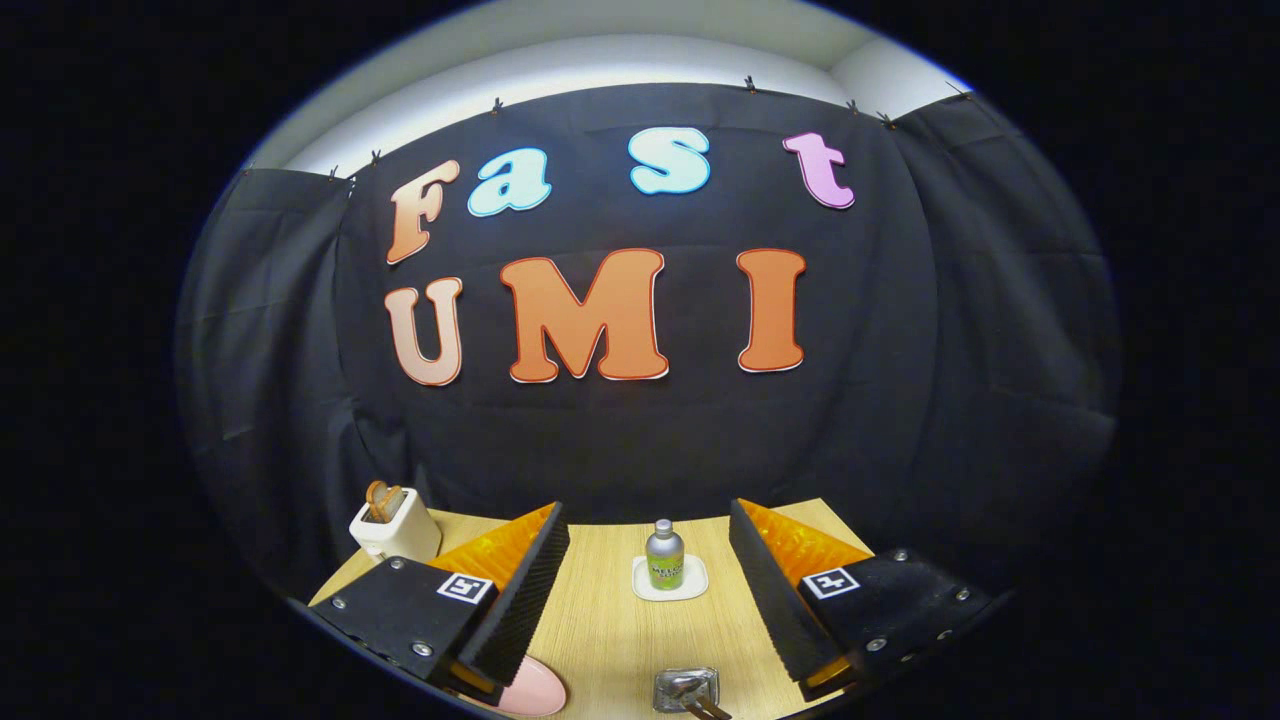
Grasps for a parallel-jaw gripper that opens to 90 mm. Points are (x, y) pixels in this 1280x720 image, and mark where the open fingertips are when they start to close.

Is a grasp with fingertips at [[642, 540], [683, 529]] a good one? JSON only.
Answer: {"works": true}

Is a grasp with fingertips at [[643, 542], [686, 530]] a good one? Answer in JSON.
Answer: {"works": false, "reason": "slips"}

